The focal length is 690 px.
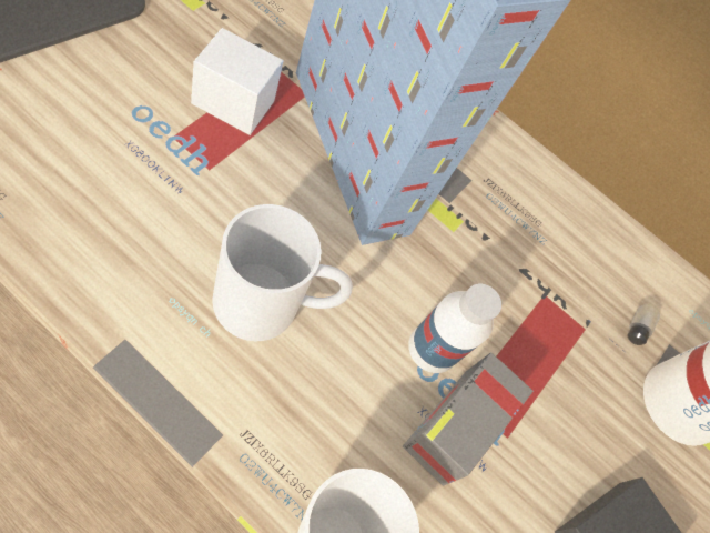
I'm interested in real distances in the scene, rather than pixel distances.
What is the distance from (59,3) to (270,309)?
1.376ft

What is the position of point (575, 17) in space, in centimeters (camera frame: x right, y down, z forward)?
(32.7, -37.1, 104.4)

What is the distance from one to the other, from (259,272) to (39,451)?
30.73 inches

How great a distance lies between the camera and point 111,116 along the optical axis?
26.10 inches

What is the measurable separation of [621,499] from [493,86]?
0.358m

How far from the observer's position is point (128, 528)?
3.782 feet

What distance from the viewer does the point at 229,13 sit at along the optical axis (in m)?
0.759

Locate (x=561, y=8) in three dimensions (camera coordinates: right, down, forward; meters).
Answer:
(0.127, -0.159, 0.431)

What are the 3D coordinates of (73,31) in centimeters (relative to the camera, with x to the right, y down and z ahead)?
(-28.7, -24.0, 68.4)

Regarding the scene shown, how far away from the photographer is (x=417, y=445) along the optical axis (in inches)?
22.39

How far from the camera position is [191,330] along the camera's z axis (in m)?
0.589

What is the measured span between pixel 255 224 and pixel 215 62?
0.186 meters

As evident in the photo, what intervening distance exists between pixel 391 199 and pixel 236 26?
0.307 m

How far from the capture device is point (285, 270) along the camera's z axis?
2.031 ft

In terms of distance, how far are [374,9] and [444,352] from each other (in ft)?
0.940

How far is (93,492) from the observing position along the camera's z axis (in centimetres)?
116.2

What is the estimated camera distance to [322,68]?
0.672m

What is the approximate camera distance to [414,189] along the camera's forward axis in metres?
0.595
